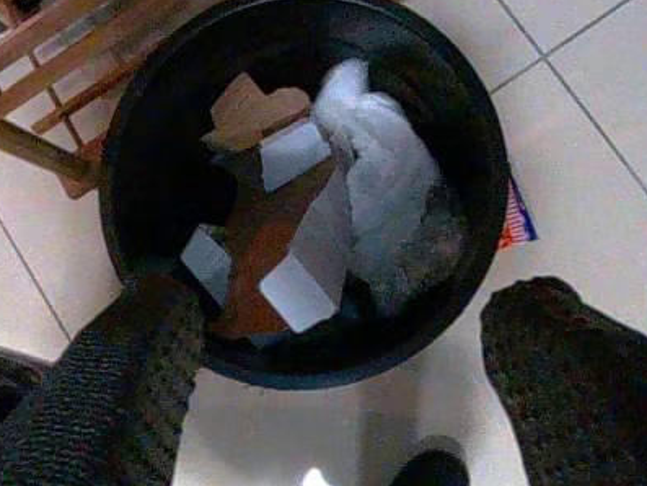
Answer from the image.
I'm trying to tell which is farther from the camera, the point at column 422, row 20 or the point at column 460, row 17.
point at column 460, row 17

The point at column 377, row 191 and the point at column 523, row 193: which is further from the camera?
point at column 523, row 193

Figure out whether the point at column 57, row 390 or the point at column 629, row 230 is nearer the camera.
point at column 57, row 390

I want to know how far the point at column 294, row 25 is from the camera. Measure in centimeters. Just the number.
48.3

